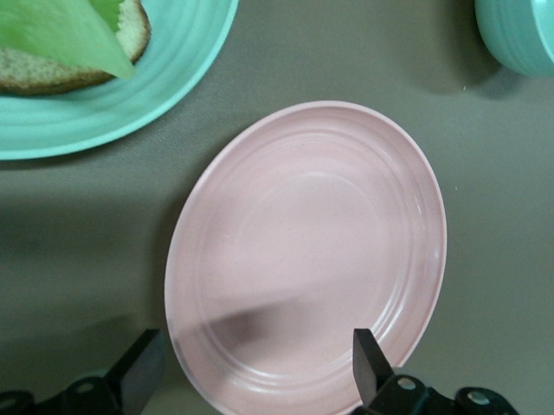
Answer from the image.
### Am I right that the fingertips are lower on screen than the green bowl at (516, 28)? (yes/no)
Yes.

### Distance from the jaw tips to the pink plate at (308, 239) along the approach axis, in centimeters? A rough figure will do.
6 cm.

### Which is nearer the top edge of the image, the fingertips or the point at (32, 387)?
The fingertips.

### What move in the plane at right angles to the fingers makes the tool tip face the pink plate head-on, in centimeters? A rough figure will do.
Right 3 cm, then up 4 cm.

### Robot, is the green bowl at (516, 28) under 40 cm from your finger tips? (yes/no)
Yes.

